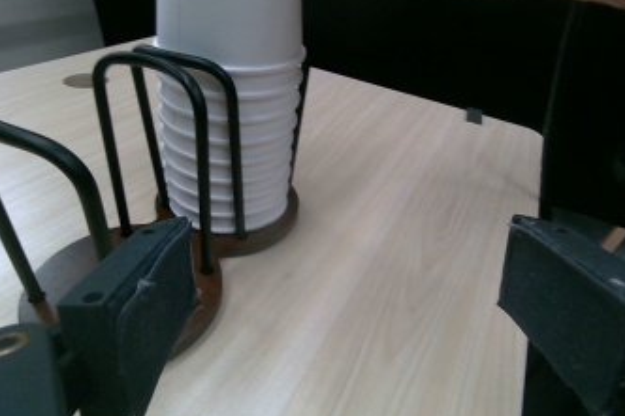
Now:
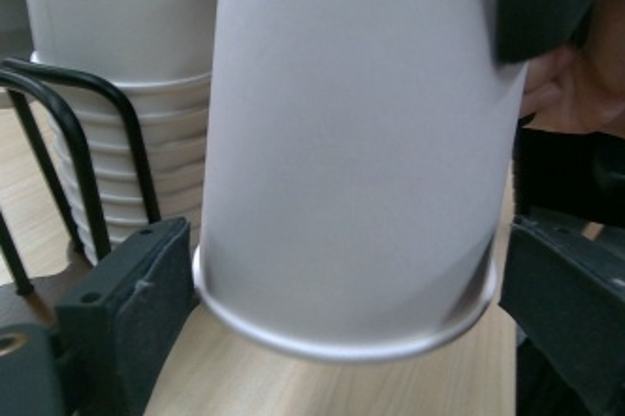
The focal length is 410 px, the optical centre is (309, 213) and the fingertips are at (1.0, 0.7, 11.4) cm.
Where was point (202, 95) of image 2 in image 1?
[288, 78]
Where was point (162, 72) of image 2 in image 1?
[263, 58]
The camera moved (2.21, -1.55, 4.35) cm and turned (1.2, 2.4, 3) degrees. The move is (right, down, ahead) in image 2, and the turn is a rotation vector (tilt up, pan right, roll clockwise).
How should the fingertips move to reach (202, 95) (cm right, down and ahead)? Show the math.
In image 1: (288, 78)
Lens distortion: small
With the camera's turn undone = (288, 78) rotated by (-1.2, -2.4, -3) degrees = (264, 89)
Parallax in x = 264 - 202 = 62 px
Pixels from centre = 264 - 309 = -45 px
Depth = (focal length * move right - pixels from centre * move ahead) / parallax = (410 * 2.21 - (-45) * 4.35) / 62 = (906.1 - (-195.75)) / 62 = 1101.85 / 62 = 17.8 cm
Right of the camera = (x - centre x) * depth / focal length = (202 - 309) * 17.8 / 410 = -4.6 cm
Down from the camera = (y - centre y) * depth / focal length = (95 - 213) * 17.8 / 410 = -5.1 cm
Offset = (right, down, depth) - fingertips = (-4.6, -5.1, 17.8) - (1.0, 0.7, 11.4) = (-5.6, -5.8, 6.4) cm
Is that point where the fingertips would close? no
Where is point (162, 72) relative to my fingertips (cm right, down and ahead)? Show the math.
In image 1: (263, 58)
Lens distortion: small
With the camera's turn undone = (263, 58) rotated by (-1.2, -2.4, -3) degrees = (238, 70)
Parallax in x = 238 - 162 = 76 px
Pixels from centre = 238 - 309 = -71 px
Depth = (focal length * move right - pixels from centre * move ahead) / parallax = (410 * 2.21 - (-71) * 4.35) / 76 = (906.1 - (-308.85)) / 76 = 1214.95 / 76 = 16.0 cm
Right of the camera = (x - centre x) * depth / focal length = (162 - 309) * 16.0 / 410 = -5.7 cm
Down from the camera = (y - centre y) * depth / focal length = (72 - 213) * 16.0 / 410 = -5.5 cm
Offset = (right, down, depth) - fingertips = (-5.7, -5.5, 16.0) - (1.0, 0.7, 11.4) = (-6.7, -6.2, 4.6) cm
Is that point where the fingertips would close? no
